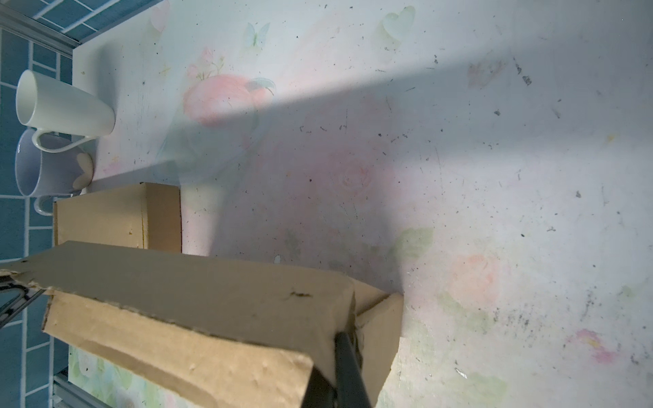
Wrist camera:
> Guess how far the spot at pixel (267, 199) is from the lens. Use millimeters.
311
> Guess how far the white mug at (64, 105) is from the lens. Use millimeters.
384
> Guess how far the spot at pixel (199, 184) is from the lens. Use millimeters.
361
> Guess how far the spot at pixel (551, 18) is from the lens. Use millimeters.
199
> Guess how far the spot at pixel (351, 260) is from the lens. Use millimeters.
265
> Guess how far the spot at pixel (180, 32) is from the lens. Use millimeters.
382
